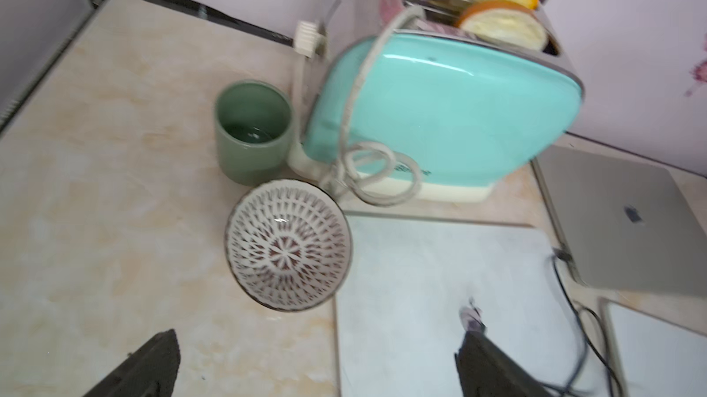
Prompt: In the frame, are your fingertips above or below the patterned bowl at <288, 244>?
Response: below

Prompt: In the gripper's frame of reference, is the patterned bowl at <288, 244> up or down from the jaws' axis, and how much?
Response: down by 10 centimetres

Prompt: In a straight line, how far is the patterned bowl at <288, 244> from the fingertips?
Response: 21 centimetres

